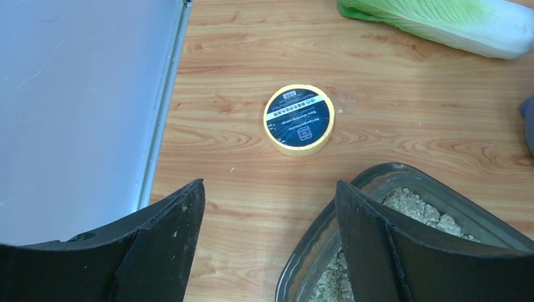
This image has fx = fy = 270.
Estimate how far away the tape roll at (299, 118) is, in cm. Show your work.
Physical span ~ 10.5 cm
Edge pixels: (263, 120), (334, 120)
Span in pixels = 334 - 263 = 71 px
Distance = focal length * physical span / span in pixels = 270 * 10.5 / 71 = 39.9 cm
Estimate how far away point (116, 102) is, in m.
0.438
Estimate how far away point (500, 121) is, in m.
0.402
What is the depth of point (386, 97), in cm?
43.7
